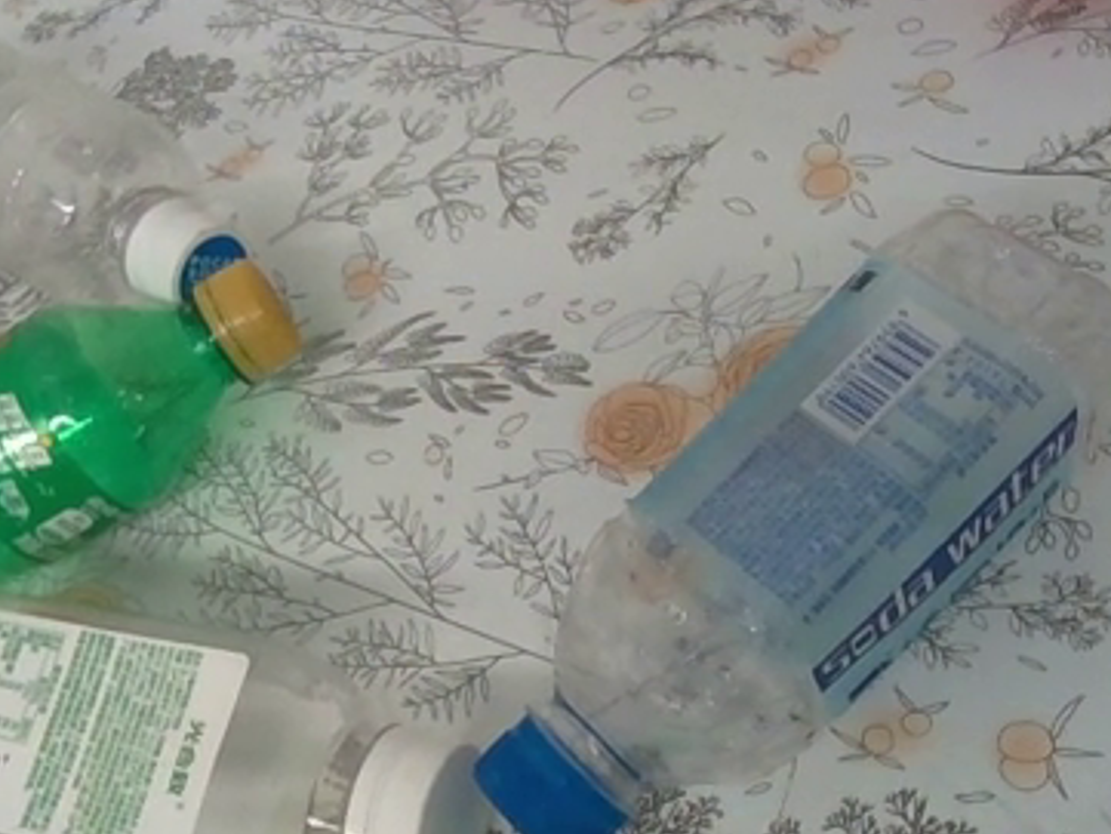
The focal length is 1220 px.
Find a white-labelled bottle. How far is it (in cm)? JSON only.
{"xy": [918, 420], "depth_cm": 24.0}
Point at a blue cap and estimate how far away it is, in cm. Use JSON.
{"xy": [543, 789], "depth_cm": 24.6}
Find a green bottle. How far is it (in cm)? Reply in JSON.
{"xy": [69, 426], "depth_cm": 31.3}
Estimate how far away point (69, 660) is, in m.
0.296
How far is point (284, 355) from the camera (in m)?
0.335
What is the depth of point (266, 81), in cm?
42.2
